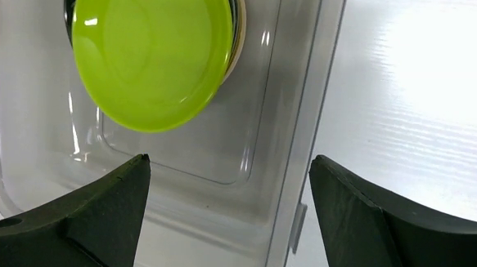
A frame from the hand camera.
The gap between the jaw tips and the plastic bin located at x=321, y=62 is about 0.161 meters.
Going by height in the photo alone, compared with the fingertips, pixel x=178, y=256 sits lower.
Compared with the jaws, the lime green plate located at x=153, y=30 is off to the left.
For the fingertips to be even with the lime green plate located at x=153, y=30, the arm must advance 0.134 meters.
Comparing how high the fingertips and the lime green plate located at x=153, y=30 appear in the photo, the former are lower.
